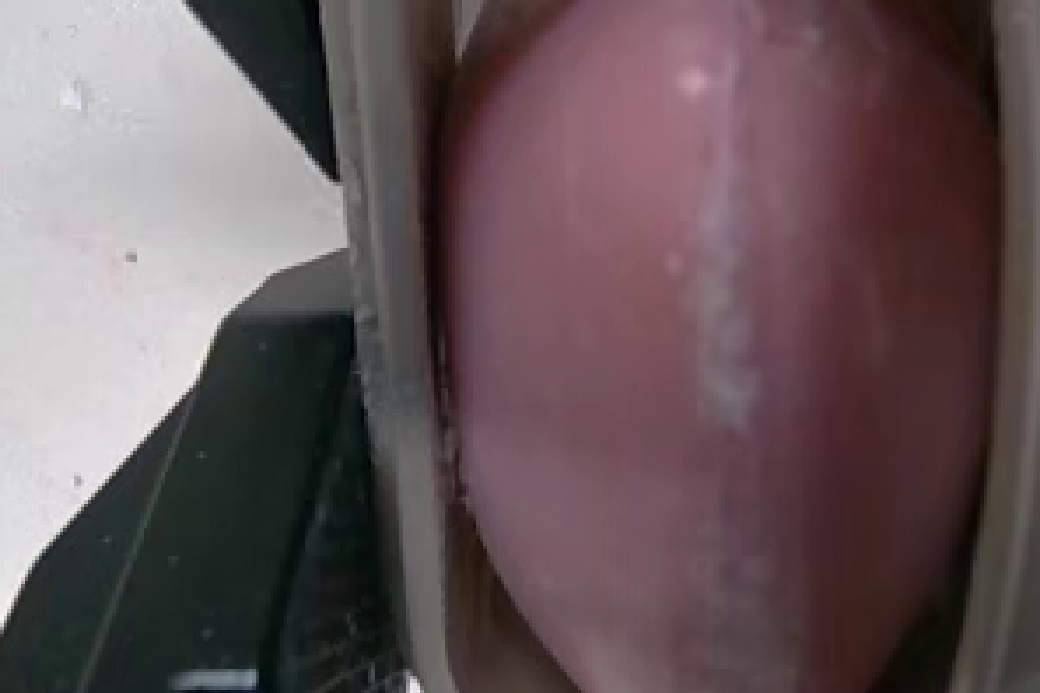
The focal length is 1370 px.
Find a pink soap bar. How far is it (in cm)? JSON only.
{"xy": [719, 166], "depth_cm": 5.5}
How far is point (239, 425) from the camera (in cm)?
6.5
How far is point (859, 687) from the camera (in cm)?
6.2
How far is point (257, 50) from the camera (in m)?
0.066
